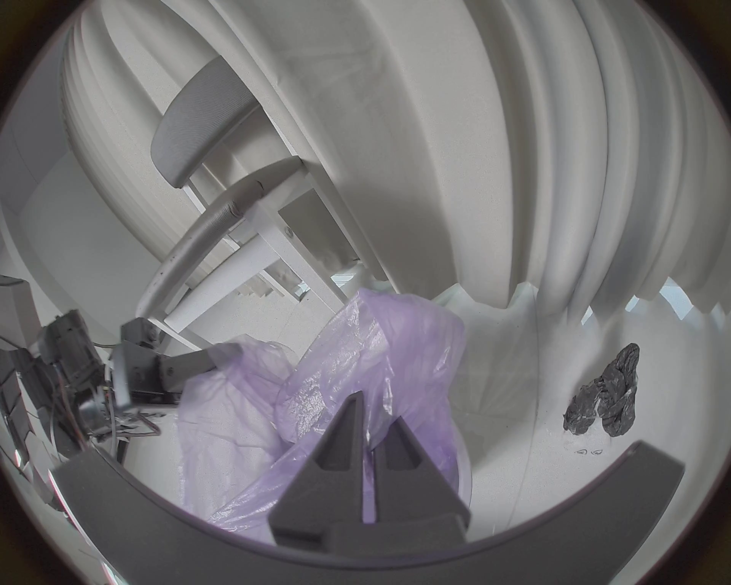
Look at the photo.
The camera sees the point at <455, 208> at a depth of 29.5 cm.
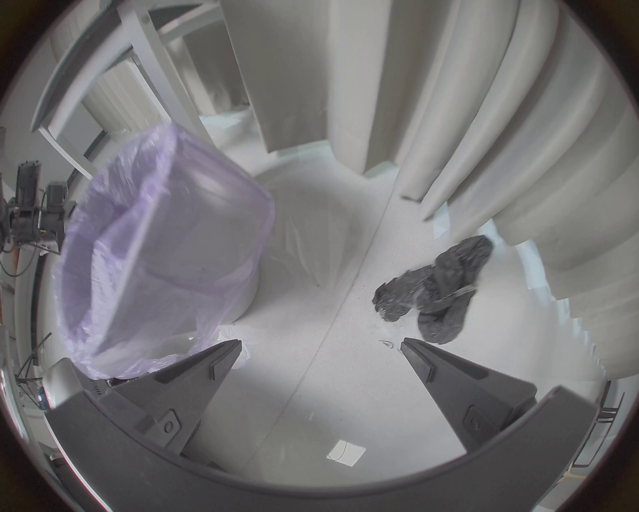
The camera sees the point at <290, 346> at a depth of 26.7 cm.
